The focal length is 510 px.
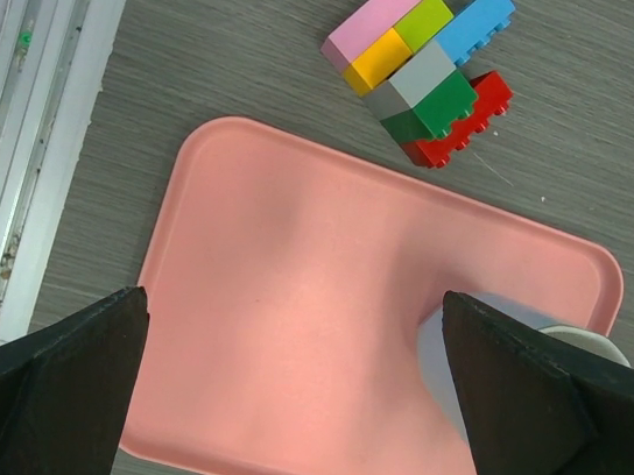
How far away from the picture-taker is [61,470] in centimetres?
9.5

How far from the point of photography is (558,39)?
0.331 m

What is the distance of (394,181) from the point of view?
0.321 meters

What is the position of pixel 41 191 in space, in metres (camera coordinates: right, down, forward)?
(-0.170, -0.028, 0.304)

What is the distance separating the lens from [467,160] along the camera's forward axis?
1.090 feet

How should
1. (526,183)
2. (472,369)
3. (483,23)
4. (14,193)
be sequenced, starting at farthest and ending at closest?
(526,183), (14,193), (483,23), (472,369)

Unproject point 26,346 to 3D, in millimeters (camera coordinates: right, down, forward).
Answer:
(-56, 21, 95)

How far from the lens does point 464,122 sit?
296 mm

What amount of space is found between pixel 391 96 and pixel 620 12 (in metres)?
0.188

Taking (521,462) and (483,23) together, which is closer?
(521,462)

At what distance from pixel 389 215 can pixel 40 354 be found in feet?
0.848

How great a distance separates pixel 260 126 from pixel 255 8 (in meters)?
0.072

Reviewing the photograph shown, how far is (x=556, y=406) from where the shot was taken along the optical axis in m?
0.084

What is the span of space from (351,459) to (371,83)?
0.246 metres

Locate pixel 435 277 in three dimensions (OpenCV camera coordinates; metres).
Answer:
(0.078, 0.027, 0.337)

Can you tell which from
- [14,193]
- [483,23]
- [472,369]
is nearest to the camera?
[472,369]

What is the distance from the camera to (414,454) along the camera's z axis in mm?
350

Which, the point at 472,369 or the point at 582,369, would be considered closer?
the point at 582,369

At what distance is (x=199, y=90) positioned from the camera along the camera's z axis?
0.303 meters

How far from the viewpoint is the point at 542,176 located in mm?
341

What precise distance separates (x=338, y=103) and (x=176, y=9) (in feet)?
0.366

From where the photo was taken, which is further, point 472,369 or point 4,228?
point 4,228
